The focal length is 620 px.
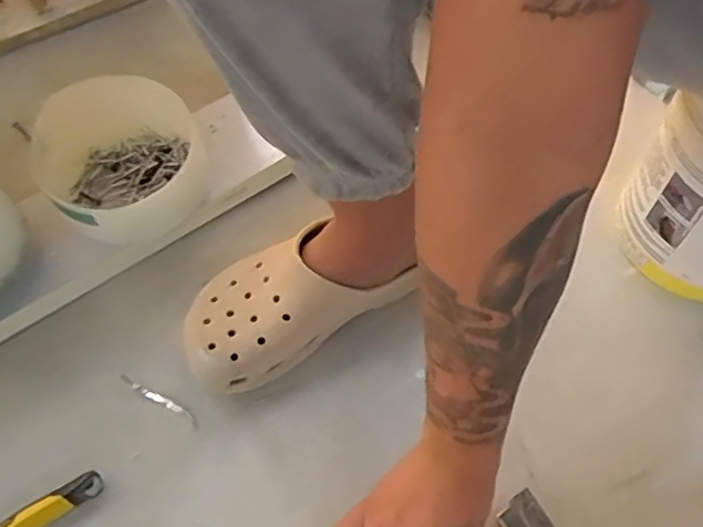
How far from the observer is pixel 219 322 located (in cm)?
54.1

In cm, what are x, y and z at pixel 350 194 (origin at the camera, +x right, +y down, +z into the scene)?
(0.0, -4.9, 44.3)

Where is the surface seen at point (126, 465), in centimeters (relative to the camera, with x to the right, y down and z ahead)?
(-18.7, 16.9, 53.3)

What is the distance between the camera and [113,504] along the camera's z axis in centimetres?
51.9

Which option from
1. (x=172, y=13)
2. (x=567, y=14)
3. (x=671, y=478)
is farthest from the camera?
(x=172, y=13)

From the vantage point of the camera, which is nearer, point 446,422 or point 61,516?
point 446,422

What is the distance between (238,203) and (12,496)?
0.328 m

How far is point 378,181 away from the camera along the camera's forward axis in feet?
1.433

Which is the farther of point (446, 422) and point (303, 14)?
point (446, 422)

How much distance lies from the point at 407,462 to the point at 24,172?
476 mm

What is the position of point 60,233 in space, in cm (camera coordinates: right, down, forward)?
(-26.4, -2.8, 58.5)

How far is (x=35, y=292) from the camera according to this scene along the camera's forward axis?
0.582 metres

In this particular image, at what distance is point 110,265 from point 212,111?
0.202m

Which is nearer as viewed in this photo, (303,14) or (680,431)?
(303,14)

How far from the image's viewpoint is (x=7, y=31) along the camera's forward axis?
0.790 metres

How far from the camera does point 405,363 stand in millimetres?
562

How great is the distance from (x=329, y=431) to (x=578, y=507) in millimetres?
217

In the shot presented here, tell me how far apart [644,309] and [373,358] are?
0.268 metres

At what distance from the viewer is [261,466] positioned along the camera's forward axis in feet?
1.751

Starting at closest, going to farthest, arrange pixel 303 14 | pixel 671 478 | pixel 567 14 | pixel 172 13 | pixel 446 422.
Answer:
pixel 567 14 < pixel 303 14 < pixel 446 422 < pixel 671 478 < pixel 172 13

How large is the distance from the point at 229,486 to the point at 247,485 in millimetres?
15

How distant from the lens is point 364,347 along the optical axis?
1.887 ft

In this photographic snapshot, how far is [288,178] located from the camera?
68.1 centimetres
